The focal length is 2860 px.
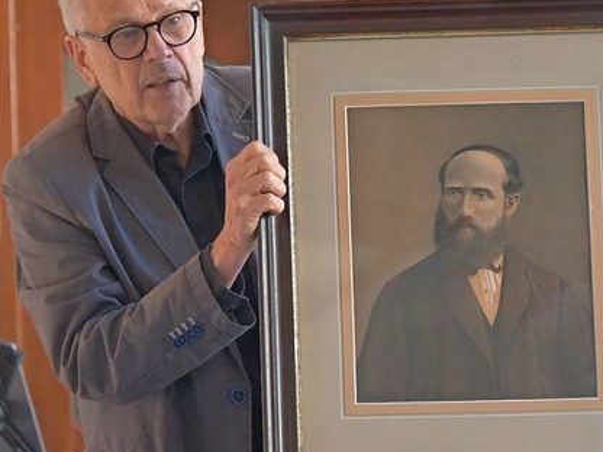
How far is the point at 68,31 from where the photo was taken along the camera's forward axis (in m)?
4.42

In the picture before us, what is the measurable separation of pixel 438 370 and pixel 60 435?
216 inches

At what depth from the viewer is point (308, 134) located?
332 cm

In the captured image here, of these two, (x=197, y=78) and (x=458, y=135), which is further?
(x=197, y=78)

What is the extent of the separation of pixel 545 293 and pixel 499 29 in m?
0.31

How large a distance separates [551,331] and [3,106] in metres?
5.51

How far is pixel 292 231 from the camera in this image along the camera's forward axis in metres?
3.27

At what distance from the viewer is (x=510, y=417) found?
323cm

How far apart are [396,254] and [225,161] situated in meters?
1.09

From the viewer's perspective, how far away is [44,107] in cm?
868

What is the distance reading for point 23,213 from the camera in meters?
4.25

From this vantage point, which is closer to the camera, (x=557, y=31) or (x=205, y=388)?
(x=557, y=31)

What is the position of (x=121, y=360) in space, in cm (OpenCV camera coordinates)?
(-24, 17, 373)

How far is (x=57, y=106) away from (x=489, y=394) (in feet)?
18.2

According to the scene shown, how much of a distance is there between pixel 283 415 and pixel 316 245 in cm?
20

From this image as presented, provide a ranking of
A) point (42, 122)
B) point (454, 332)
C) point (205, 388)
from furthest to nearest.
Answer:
point (42, 122) → point (205, 388) → point (454, 332)

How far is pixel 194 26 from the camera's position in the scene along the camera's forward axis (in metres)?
4.23

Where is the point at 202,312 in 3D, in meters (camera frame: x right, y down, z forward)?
(-0.13, 0.11, 3.61)

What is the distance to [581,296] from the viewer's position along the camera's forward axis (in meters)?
3.29

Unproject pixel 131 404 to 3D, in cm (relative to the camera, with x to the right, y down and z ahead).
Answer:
(-25, 26, 417)

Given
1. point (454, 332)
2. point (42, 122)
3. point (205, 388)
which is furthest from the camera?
point (42, 122)

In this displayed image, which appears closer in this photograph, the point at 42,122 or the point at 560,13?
the point at 560,13

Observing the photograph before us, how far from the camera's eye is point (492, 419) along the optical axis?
3.23m
